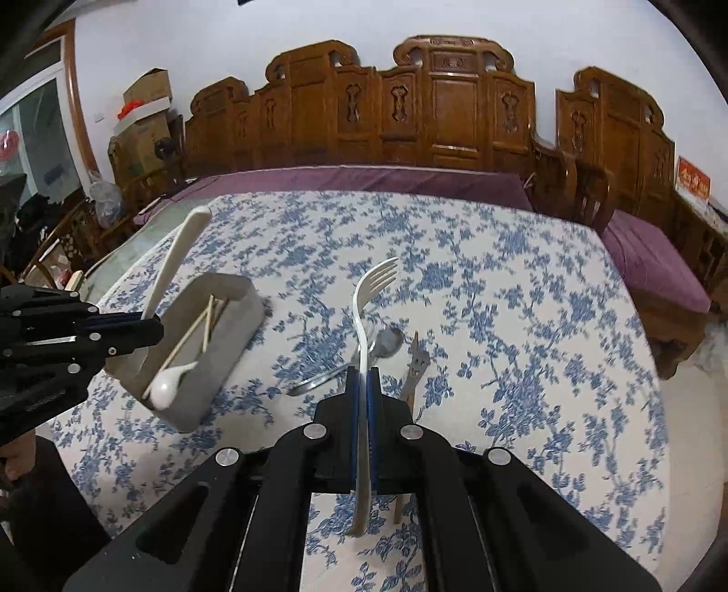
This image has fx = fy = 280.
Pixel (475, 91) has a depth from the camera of 85 cm.
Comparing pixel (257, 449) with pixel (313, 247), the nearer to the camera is pixel (257, 449).
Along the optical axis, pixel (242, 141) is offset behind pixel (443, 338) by 103 cm.
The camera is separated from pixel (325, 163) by 127 cm.
